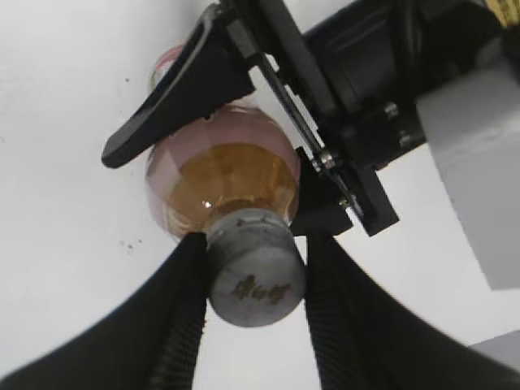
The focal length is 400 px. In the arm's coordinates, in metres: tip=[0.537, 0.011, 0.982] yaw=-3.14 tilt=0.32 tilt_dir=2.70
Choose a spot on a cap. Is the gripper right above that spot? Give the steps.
Cap: pixel (256, 278)
Going straight down, the gripper lands at: (258, 263)
Error right in the picture ~ -0.004 m
Error up in the picture ~ 0.006 m (measured in the arm's xy plane; from this camera angle, the point appears below the landing spot)
Picture right, in the arm's axes = (cos(yaw), sin(yaw)) = (cos(-3.14), sin(-3.14)) = (-1.000, -0.002)
Picture up, in the arm's axes = (-sin(yaw), cos(yaw)) = (0.002, -1.000)
Move = error right * picture right + error up * picture up = -0.004 * (-1.000, -0.002) + 0.006 * (0.002, -1.000) = (0.004, -0.006) m
Target = tip + move = (0.537, 0.011) + (0.004, -0.006) = (0.541, 0.005) m
Distance to move = sqrt(0.004**2 + (-0.006)**2) = 0.007 m
Lined up (within 0.02 m)? 0.007 < 0.02, so yes
